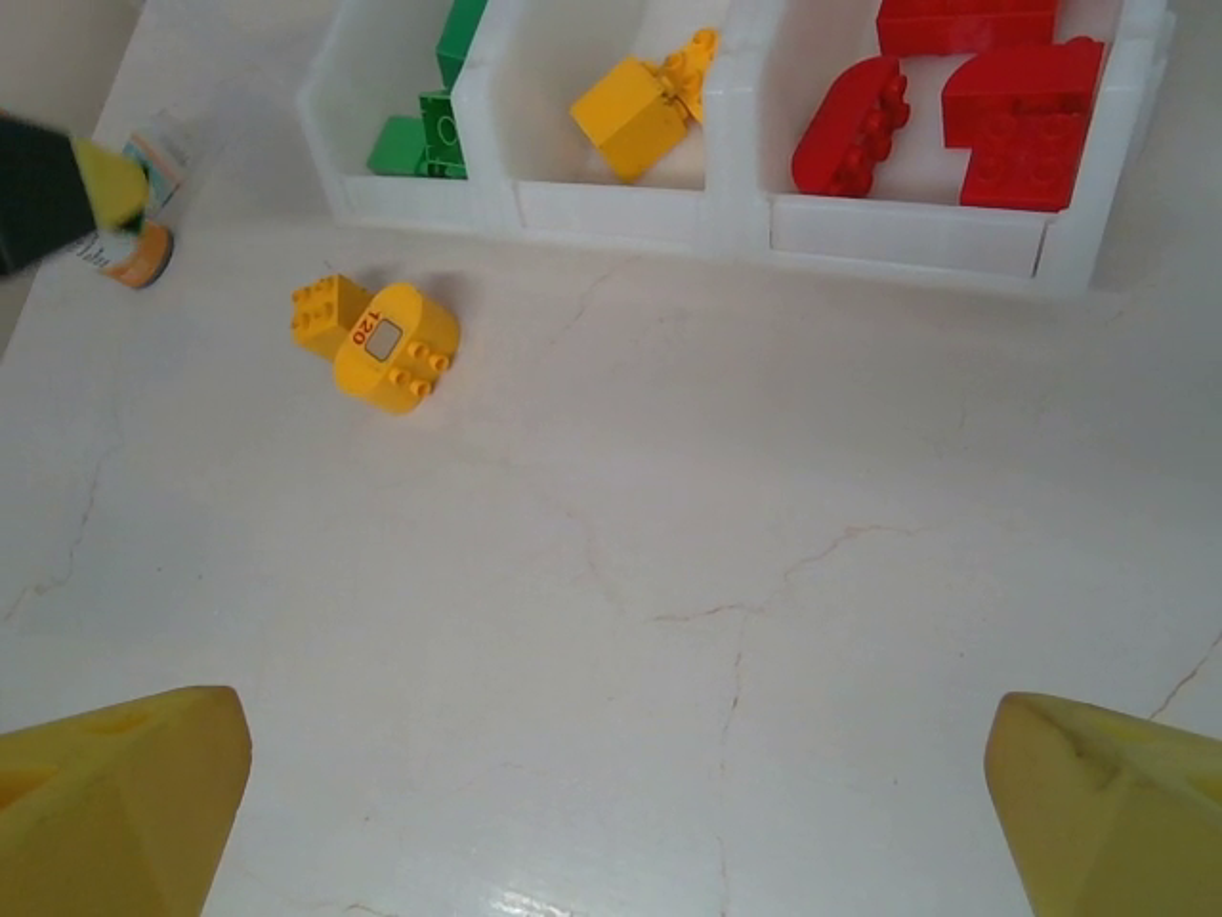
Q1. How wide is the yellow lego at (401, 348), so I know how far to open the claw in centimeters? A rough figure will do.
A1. 5

